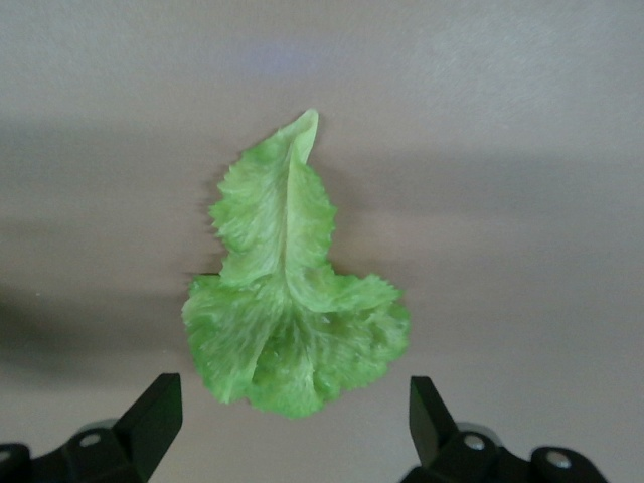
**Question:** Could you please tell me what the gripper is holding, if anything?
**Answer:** Nothing; it's empty.

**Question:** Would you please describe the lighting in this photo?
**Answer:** Rather dim, with soft shadows.

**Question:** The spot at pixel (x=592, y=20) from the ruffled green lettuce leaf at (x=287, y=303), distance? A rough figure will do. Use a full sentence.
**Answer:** In the real scene, the spot at pixel (x=592, y=20) and the ruffled green lettuce leaf at (x=287, y=303) are separated by 200 millimeters, point to point.

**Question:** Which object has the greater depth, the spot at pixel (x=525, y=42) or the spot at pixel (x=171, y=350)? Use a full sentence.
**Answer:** In terms of distance to the camera, between the spot at pixel (x=525, y=42) and the spot at pixel (x=171, y=350) the larger belongs to the spot at pixel (x=171, y=350).

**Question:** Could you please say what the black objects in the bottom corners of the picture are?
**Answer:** They are the two fingers of the gripper.

